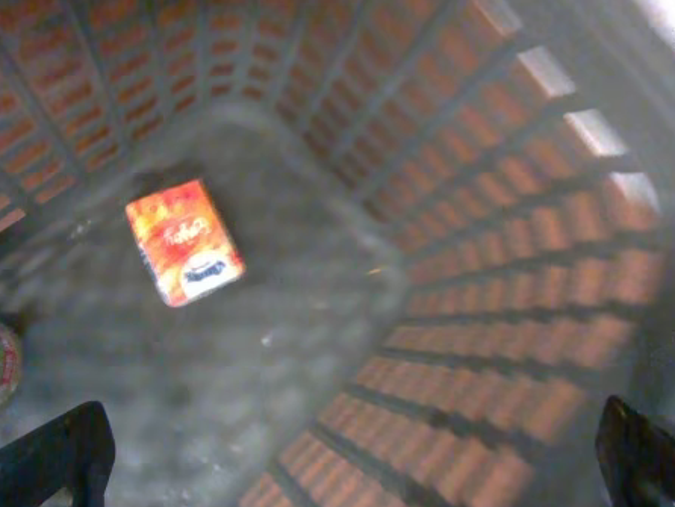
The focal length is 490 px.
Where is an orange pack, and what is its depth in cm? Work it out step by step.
Position in the image: (191, 256)
Opposite edges: (158, 192), (208, 291)
Apparent size = √((208 − 158)² + (291 − 192)²) = 111 px
True size ≈ 8.1 cm
Depth = focal length × true size / apparent size = 490 × 8.1 / 111 = 35.8 cm
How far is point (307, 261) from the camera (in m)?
0.41
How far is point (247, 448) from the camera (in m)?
0.36
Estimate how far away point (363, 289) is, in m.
0.42
